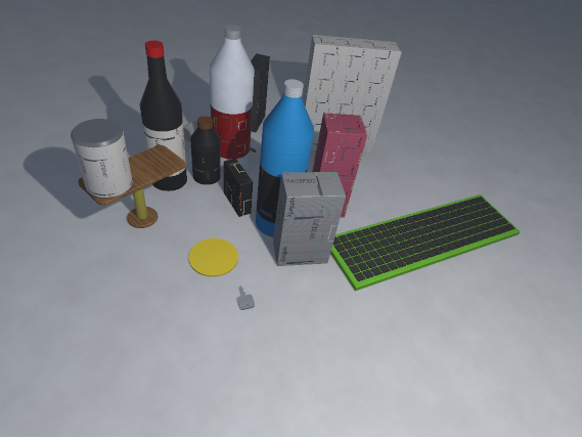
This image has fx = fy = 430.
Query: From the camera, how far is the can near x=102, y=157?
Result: 65.5 cm
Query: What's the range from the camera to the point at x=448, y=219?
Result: 93.5 cm
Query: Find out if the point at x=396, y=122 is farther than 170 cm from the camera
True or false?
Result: false
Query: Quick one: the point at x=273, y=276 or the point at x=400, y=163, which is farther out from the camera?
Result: the point at x=400, y=163
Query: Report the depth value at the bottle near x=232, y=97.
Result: 85.1 cm
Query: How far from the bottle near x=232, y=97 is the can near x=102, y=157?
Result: 29.8 cm
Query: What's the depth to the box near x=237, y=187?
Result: 84.1 cm
